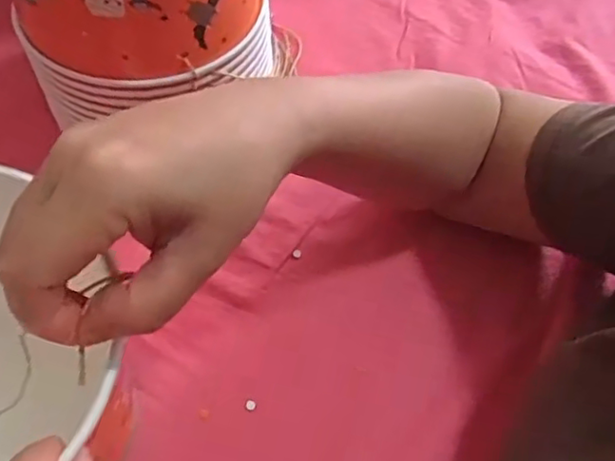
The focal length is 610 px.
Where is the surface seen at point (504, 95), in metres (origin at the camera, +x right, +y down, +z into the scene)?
(0.122, -0.083, 0.371)

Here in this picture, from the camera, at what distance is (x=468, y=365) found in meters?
0.362

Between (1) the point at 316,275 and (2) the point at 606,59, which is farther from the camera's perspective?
(2) the point at 606,59

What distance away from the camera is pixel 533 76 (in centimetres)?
48.0

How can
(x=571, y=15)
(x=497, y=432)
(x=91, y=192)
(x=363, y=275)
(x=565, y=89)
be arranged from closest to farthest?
(x=91, y=192) < (x=497, y=432) < (x=363, y=275) < (x=565, y=89) < (x=571, y=15)

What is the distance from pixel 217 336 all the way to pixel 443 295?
0.141m

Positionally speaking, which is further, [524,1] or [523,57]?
[524,1]

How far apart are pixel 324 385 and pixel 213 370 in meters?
0.066

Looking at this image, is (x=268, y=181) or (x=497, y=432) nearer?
(x=268, y=181)

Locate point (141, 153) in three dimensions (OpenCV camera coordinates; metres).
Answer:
(-0.053, -0.025, 0.197)

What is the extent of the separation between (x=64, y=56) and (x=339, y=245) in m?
0.204

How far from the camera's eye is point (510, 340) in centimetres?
36.4

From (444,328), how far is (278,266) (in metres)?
0.112

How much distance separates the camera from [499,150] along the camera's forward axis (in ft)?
1.192

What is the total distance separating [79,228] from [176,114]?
0.051 metres

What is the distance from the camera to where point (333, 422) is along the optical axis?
357mm

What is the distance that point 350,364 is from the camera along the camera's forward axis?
0.369 meters

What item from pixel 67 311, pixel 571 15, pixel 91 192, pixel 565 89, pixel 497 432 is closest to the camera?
pixel 91 192

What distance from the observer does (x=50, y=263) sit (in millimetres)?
191

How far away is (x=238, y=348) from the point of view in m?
0.371

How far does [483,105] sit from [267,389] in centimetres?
21.2

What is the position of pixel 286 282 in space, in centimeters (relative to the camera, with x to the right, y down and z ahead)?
(-1.3, 3.3, 39.3)

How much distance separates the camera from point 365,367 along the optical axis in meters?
0.368
